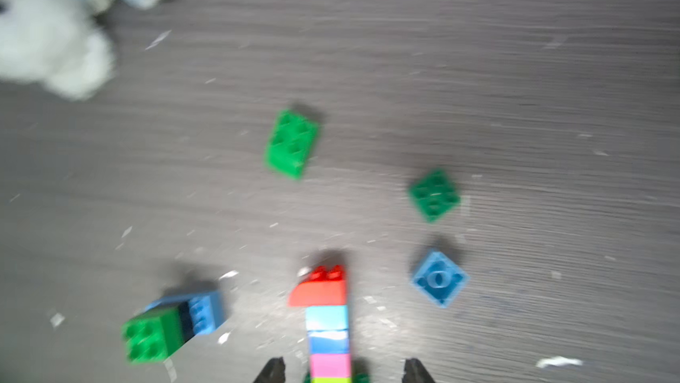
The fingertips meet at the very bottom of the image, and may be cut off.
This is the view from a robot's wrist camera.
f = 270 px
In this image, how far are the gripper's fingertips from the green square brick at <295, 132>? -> It measures 7.0 in.
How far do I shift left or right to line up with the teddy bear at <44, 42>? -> 9.4 in to the left, roughly.
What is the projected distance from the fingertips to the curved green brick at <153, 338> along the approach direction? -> That'd be 3.4 in.
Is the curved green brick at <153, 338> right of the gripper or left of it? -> I'm going with left.
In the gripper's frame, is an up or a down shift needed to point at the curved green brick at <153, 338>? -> Move the gripper down.
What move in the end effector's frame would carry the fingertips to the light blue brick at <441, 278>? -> It's 2.9 in to the right, 2.1 in down and 4.5 in forward.
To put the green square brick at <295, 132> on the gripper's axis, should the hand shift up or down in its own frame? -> The gripper should go up.
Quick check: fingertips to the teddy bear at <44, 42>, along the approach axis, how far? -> That'd be 7.0 in.
